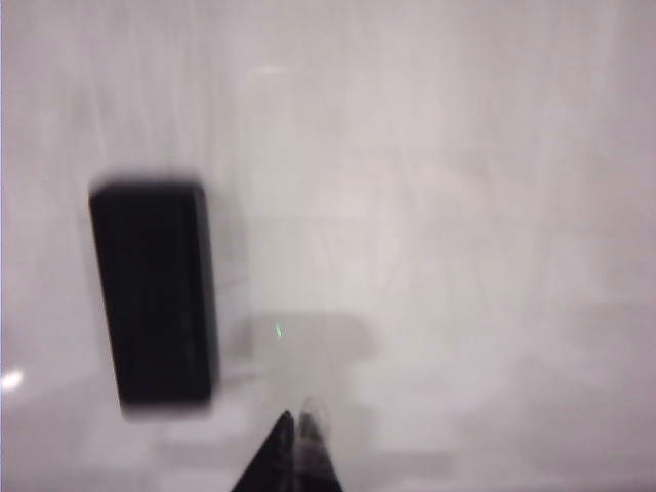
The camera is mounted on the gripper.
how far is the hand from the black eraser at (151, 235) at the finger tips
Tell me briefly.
The straight-line distance between the gripper tips and the black eraser at (151, 235) is 149 mm.

